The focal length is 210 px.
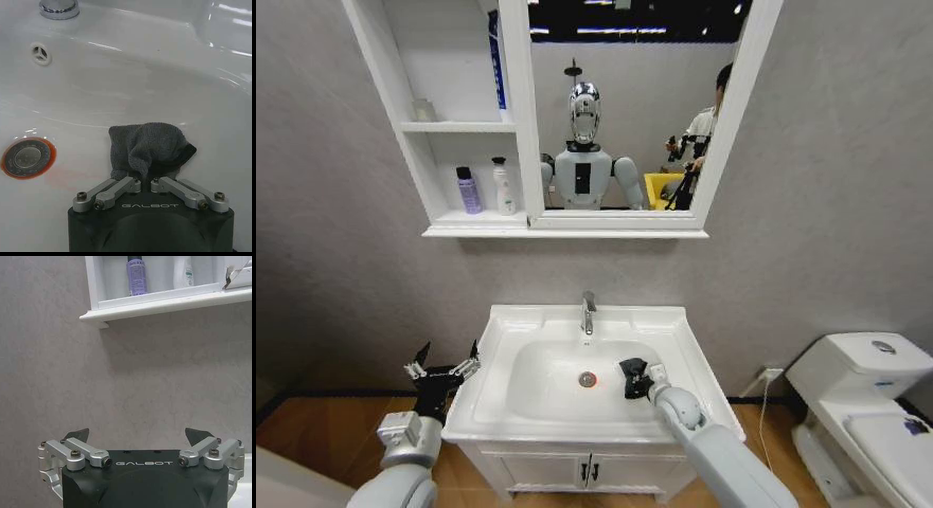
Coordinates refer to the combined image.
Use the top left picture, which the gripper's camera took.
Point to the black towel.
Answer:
[148, 147]

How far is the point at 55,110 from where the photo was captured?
0.301 m

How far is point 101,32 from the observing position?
0.253 m

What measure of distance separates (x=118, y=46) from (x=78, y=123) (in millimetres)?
121

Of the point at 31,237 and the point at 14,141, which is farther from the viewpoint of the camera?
the point at 14,141

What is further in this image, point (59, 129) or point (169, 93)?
point (59, 129)

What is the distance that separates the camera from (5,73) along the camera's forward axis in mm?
288

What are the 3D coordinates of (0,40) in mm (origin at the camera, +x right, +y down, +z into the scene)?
(-159, -108, 262)

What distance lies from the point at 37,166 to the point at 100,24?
20.2cm

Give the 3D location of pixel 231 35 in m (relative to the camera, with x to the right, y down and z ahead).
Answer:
(0.130, -0.112, 0.247)

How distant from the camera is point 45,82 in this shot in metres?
0.284

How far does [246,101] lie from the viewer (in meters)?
0.209

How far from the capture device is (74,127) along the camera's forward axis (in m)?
0.295

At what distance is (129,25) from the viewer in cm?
26.6

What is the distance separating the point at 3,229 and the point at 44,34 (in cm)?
22.7

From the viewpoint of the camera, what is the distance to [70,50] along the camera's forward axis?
0.247 m

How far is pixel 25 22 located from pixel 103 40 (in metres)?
0.103

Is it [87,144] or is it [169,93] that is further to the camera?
[87,144]
